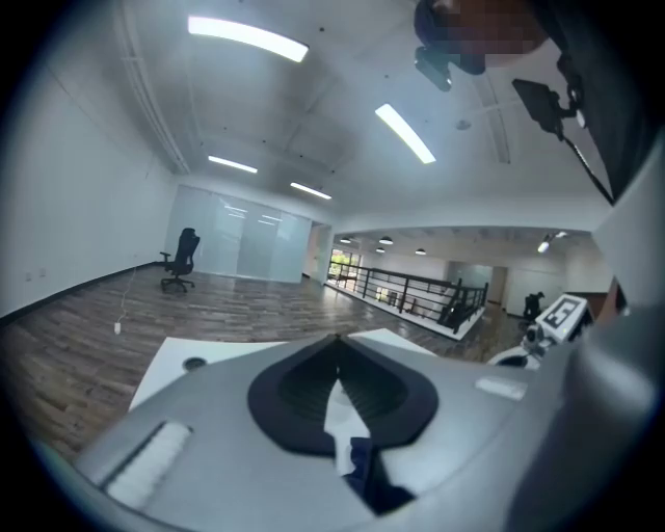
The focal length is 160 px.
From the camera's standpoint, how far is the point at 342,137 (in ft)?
8.996

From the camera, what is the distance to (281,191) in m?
4.381

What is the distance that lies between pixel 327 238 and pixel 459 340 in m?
4.503

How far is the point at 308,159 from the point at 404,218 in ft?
9.330

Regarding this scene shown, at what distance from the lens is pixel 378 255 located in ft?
17.187

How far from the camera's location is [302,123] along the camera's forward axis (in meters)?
2.457

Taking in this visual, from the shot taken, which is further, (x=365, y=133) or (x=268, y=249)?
(x=268, y=249)

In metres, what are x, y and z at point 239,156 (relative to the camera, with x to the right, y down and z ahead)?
(-2.560, -2.868, 3.414)

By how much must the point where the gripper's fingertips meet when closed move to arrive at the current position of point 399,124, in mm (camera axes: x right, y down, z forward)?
(740, -1630, 1265)

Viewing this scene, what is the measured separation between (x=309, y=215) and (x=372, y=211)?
200.3cm

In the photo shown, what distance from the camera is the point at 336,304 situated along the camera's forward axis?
3538 millimetres

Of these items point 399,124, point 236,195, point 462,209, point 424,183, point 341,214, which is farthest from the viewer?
point 341,214

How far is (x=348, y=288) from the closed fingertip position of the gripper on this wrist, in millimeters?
4961

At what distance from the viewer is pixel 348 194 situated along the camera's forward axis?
16.478 ft

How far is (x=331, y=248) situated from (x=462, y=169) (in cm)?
415.0

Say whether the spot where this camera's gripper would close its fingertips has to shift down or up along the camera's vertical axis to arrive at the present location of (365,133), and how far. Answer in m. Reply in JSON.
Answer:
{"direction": "up", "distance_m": 2.544}

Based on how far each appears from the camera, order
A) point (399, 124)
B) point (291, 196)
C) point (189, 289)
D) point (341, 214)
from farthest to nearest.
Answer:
point (341, 214) → point (291, 196) → point (189, 289) → point (399, 124)

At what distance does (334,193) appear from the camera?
199.62 inches

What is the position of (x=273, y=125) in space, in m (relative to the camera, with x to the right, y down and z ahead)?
(-1.237, -2.818, 2.510)

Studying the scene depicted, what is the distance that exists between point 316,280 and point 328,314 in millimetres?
2568

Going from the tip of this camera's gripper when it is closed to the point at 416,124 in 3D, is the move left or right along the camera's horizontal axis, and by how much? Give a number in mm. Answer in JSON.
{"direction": "right", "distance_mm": 1310}

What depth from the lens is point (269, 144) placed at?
10.182 ft

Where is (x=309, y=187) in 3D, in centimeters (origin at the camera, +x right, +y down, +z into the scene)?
(-62.6, -188.0, 372.6)

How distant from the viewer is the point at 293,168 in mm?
4017

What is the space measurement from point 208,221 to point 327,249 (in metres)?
3.613

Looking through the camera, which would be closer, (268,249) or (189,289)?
(189,289)

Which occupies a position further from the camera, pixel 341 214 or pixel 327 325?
pixel 341 214
